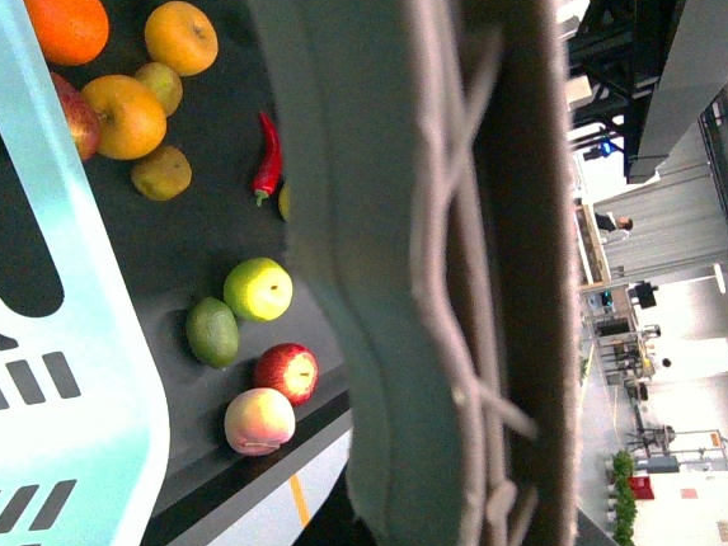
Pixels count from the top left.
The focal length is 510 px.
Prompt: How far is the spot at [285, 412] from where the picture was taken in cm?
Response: 57.4 cm

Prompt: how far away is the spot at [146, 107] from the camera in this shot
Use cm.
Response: 48.9 cm

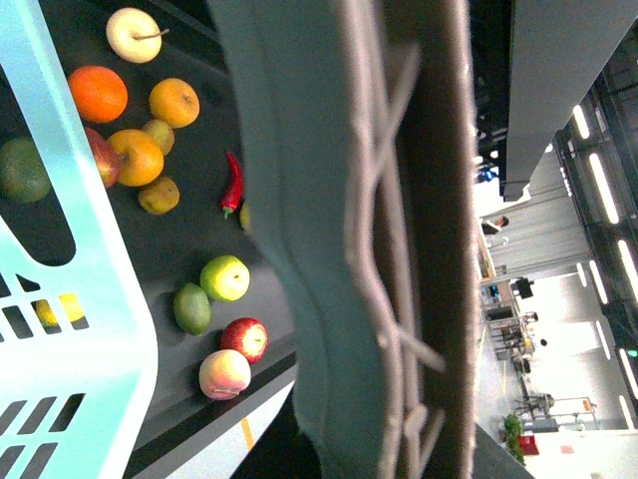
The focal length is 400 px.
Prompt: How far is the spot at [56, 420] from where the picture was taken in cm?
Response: 22.0 cm

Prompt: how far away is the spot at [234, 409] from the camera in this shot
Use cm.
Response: 59.5 cm

